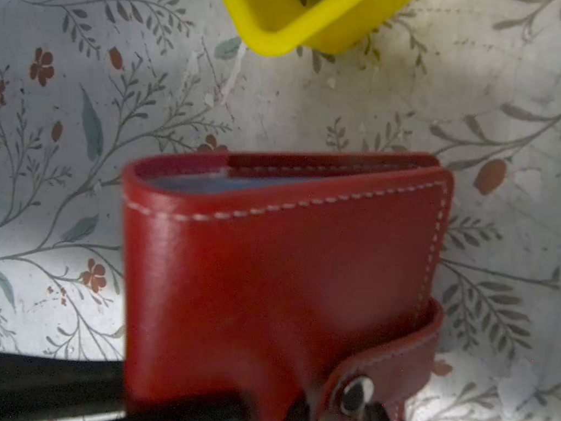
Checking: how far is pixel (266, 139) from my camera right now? approximately 13.9 cm
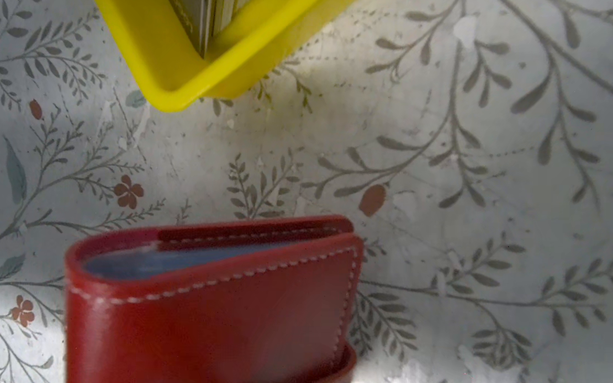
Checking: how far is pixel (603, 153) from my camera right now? approximately 11.6 cm
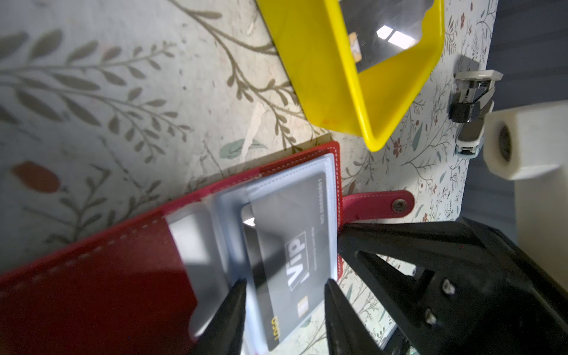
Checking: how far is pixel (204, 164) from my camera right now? approximately 8.2 cm
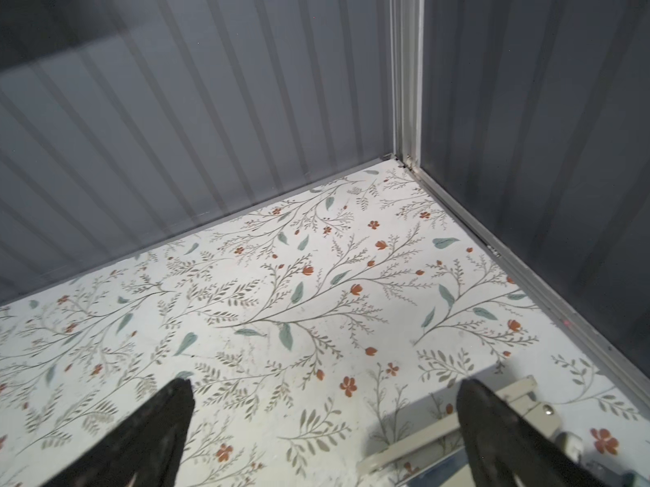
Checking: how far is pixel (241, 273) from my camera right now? approximately 40.6 cm
